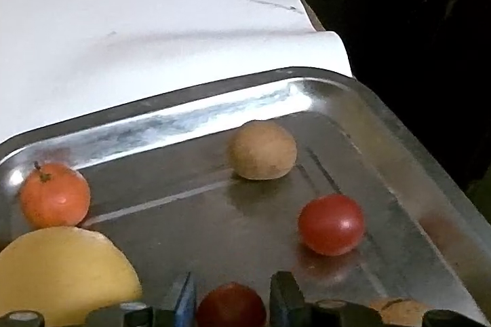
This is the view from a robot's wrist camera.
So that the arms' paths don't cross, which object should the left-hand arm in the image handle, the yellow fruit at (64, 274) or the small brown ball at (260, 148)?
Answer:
the yellow fruit
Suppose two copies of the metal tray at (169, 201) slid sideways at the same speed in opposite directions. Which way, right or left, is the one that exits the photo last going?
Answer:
right
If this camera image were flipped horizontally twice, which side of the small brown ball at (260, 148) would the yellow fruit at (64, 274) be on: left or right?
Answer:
left
